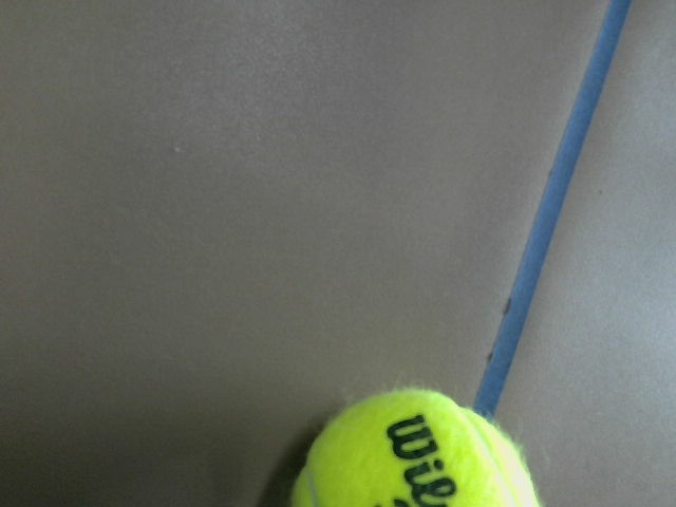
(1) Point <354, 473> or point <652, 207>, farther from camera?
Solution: Point <652, 207>.
